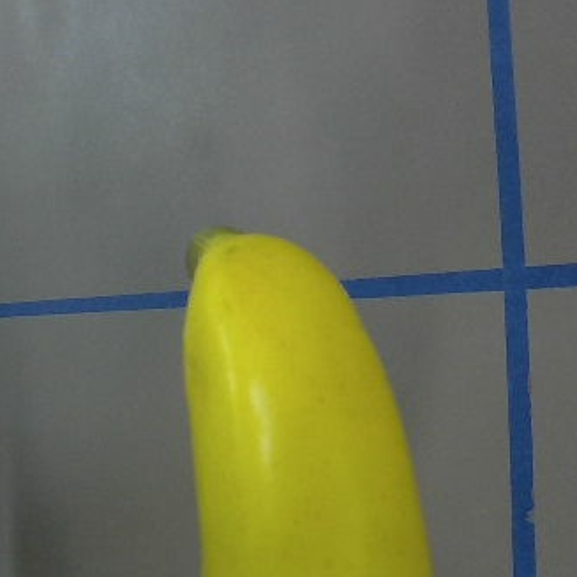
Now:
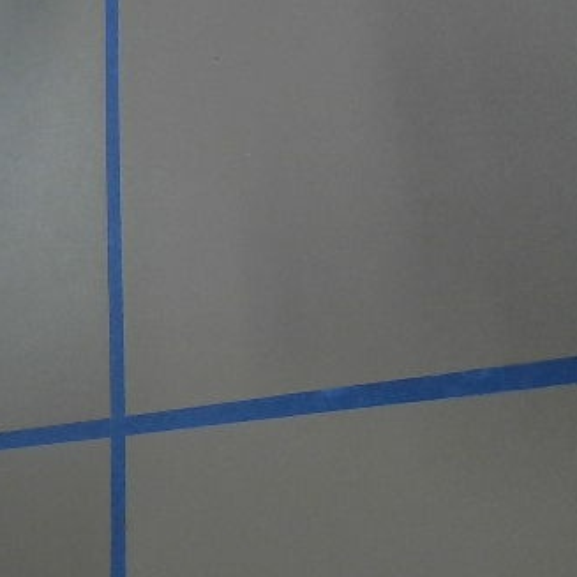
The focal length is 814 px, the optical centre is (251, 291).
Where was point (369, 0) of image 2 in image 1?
out of view
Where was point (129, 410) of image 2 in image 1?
[531, 256]
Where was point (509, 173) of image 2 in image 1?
out of view
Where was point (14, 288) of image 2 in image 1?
[348, 112]
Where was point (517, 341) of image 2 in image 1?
out of view
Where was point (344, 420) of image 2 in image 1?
out of view
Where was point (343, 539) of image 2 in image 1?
out of view
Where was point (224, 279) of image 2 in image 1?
out of view
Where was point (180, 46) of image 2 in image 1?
out of view
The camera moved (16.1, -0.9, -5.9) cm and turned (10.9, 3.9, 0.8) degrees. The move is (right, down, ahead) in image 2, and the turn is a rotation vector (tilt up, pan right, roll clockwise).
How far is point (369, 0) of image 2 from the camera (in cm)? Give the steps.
Same point in image 1: out of view, so can't triangulate
Depth ≈ 38.3 cm
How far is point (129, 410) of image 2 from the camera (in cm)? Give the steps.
Same point in image 1: (531, 256)
Lens distortion: small
Corrected for the turn = (531, 256) rotated by (-10.9, -3.9, -0.8) degrees = (473, 407)
Shift in x = 473 - 129 = 344 px
Pixels from centre = 473 - 251 = 222 px
Depth = (focal length * move right - pixels from centre * move ahead) / shift = (814 * 16.1 - 222 * (-5.9)) / 344 = (13105.4 - (-1309.8)) / 344 = 14415.2 / 344 = 41.9 cm
